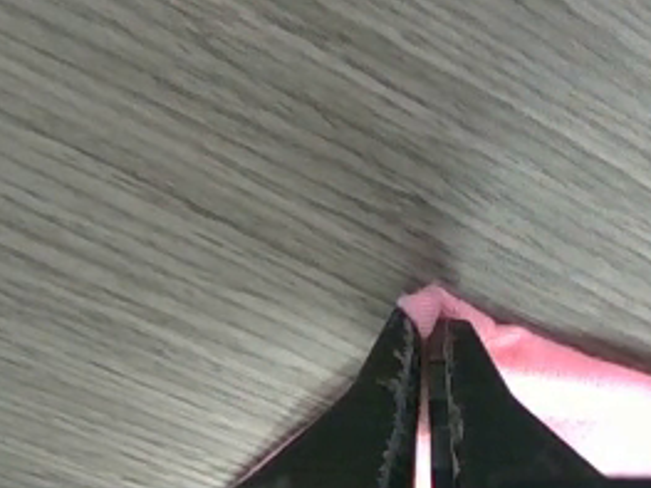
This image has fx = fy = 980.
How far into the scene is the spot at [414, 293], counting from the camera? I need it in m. 0.151 metres
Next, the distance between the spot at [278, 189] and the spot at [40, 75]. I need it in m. 0.035 metres
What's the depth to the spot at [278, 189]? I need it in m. 0.141 metres
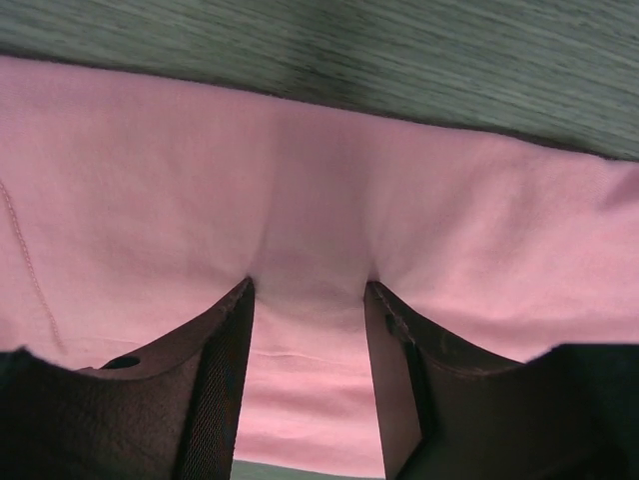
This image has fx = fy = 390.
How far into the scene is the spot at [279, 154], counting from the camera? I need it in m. 0.119 metres
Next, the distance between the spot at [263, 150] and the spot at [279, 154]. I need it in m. 0.005 metres
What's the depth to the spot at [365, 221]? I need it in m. 0.132 metres
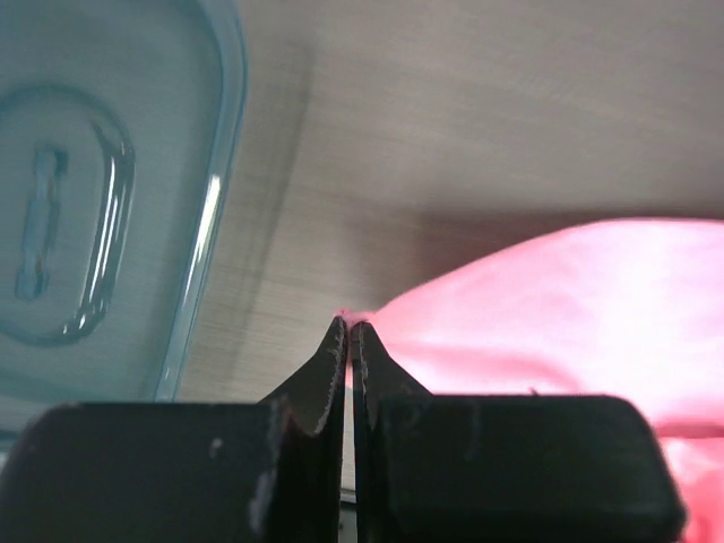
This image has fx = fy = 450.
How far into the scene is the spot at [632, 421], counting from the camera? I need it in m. 0.034 metres
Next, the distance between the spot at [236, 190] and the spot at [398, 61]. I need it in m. 0.138 metres
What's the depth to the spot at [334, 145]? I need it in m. 0.300 metres
